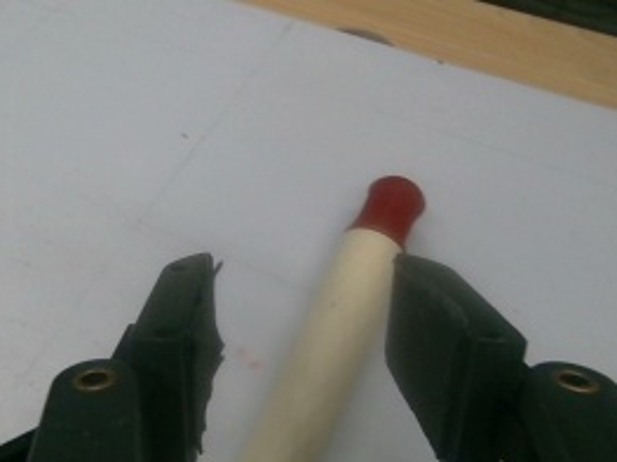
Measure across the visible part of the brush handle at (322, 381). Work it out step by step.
Actual size ≈ 2.1 cm
Opposite edges: (284, 363), (348, 394)
Size in the image = √((348 - 284)² + (394 - 363)²) = 71 px
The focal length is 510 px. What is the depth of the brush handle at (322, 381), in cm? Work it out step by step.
Distance = focal length × actual size / size in the image = 510 × 2.1 / 71 = 15.1 cm
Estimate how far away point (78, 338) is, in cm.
17.5
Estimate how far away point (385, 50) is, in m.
0.26
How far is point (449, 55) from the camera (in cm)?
28.6
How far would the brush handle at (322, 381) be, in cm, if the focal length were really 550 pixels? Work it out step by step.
Distance = focal length × actual size / size in the image = 550 × 2.1 / 71 = 16.3 cm
